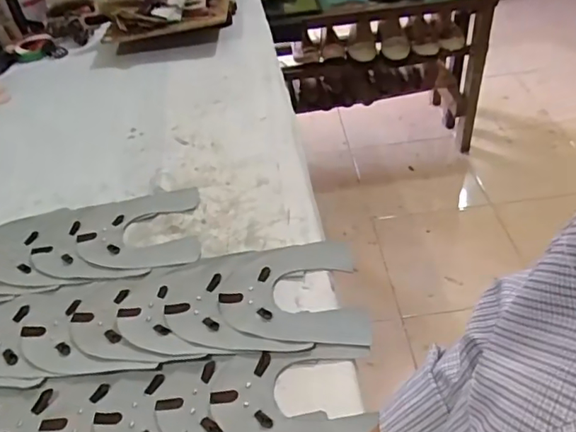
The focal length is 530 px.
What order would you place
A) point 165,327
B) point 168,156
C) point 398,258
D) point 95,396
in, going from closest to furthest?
point 95,396 → point 165,327 → point 168,156 → point 398,258

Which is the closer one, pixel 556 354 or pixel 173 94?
pixel 556 354

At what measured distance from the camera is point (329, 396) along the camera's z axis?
1.672 feet

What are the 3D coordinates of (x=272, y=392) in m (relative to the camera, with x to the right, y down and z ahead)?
(-0.016, 0.174, 0.519)

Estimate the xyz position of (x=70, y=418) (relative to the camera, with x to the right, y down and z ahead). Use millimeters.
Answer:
(-216, 200, 522)

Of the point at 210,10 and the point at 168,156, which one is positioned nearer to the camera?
the point at 168,156

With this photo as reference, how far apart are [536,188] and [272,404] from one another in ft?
5.358

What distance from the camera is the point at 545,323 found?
8.91 inches

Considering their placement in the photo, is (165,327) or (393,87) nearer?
(165,327)

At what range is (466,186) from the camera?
6.124ft

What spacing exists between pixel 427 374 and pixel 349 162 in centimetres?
171.1

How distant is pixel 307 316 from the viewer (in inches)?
22.73

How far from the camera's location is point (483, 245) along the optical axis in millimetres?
1658

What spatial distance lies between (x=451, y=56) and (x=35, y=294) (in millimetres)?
1551

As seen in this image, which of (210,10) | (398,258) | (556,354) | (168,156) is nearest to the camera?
(556,354)

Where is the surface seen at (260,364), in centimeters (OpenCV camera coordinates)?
(-2.9, 15.3, 54.4)

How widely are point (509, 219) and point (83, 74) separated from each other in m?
1.378

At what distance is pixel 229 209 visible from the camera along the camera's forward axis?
0.732m

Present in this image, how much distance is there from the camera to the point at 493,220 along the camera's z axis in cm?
174.5

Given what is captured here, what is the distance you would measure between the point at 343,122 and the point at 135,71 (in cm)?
106.4

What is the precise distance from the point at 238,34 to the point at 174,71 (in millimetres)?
194

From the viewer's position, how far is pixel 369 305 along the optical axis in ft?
4.954

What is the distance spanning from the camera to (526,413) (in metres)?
0.209
